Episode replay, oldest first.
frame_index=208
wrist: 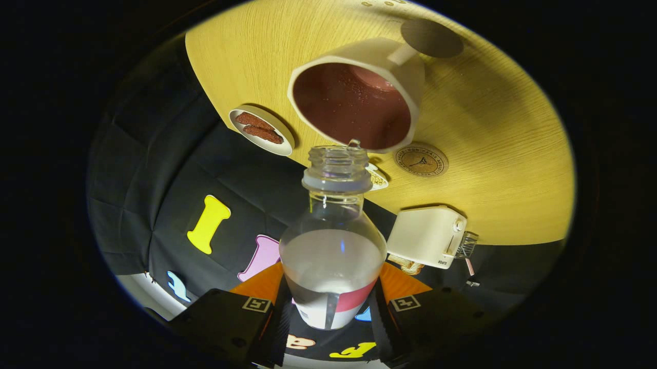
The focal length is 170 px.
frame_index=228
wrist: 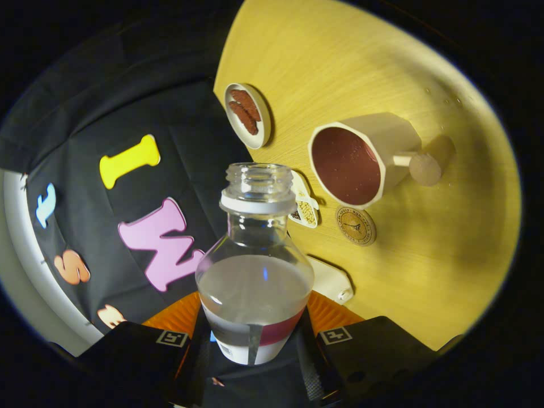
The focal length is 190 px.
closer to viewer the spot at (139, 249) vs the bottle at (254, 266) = bottle at (254, 266)
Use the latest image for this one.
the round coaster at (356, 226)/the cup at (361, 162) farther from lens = round coaster
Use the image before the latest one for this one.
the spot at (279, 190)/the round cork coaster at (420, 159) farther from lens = spot at (279, 190)
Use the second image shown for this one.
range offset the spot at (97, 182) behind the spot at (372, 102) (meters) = 0.373
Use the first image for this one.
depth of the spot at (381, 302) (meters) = 0.075
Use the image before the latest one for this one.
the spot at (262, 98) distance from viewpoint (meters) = 0.266
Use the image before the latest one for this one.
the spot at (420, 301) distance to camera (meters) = 0.062
